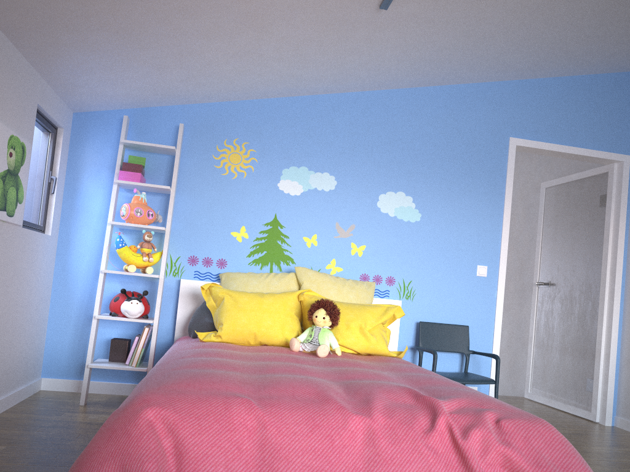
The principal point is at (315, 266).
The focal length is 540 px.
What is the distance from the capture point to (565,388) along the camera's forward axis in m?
4.66

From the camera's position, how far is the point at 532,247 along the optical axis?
18.5 feet

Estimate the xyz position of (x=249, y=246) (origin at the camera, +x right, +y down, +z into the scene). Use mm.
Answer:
(-458, -139, 3806)

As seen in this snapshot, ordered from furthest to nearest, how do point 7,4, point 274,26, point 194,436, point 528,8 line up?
point 528,8 → point 274,26 → point 7,4 → point 194,436

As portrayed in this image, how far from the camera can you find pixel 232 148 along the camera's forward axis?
150 inches

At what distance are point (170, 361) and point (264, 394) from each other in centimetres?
74

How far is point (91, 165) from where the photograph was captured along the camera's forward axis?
3.65 m

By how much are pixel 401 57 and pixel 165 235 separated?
1.88 m

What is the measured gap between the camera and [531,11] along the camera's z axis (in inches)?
118

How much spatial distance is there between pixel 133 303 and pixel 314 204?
141 centimetres

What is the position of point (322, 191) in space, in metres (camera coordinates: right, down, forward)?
(0.06, -0.53, 3.90)

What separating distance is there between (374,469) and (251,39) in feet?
7.39

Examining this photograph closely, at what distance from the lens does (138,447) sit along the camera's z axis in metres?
1.54

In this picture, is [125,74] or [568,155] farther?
[568,155]

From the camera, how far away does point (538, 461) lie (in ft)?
5.71

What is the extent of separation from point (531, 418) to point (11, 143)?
263cm

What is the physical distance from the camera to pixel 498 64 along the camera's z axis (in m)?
3.79

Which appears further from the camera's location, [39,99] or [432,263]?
[432,263]

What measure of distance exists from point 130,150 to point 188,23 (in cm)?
131

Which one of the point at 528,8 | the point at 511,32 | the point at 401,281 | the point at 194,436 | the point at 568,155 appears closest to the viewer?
the point at 194,436

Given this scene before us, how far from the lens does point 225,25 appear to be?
269 centimetres

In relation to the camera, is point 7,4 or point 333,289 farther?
point 333,289

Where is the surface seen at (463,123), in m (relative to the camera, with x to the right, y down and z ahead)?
(1.12, -1.07, 4.10)
